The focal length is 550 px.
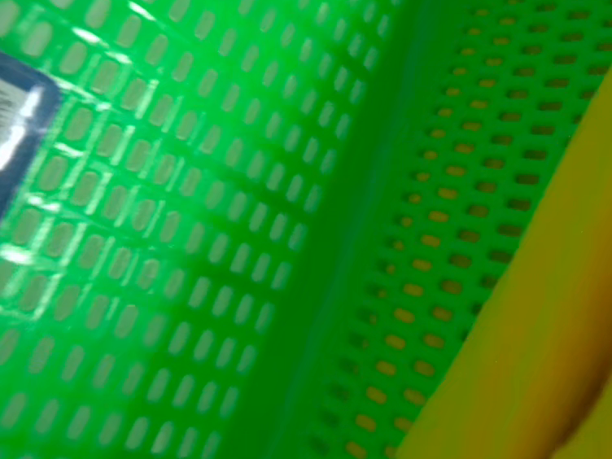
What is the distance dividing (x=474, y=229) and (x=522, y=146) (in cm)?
2.6

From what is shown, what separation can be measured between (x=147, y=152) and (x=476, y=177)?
0.09 m

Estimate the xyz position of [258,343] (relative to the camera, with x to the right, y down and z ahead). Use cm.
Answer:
(-1.1, 3.0, 16.5)

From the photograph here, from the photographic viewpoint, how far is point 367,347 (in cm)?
15.3

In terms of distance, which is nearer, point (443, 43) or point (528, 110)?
point (528, 110)

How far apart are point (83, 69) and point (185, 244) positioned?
45mm

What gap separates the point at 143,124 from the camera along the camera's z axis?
0.512 ft

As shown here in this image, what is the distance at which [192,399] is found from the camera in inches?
6.31

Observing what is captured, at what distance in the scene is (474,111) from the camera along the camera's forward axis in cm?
15.8

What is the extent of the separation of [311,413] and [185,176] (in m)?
0.07

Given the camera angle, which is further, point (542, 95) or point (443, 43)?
point (443, 43)

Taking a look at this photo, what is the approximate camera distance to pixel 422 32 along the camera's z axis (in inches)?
7.02

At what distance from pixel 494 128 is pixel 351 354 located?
2.89 inches

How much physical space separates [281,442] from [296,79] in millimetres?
97

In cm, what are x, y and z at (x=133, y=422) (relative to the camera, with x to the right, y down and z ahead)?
(-4.1, 4.6, 15.7)

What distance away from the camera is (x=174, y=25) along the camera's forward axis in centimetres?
15.7

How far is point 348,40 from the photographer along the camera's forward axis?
17.2 centimetres

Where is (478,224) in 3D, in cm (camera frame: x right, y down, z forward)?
(4.8, -0.1, 14.5)

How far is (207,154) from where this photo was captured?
0.530 feet

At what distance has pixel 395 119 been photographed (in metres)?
0.17
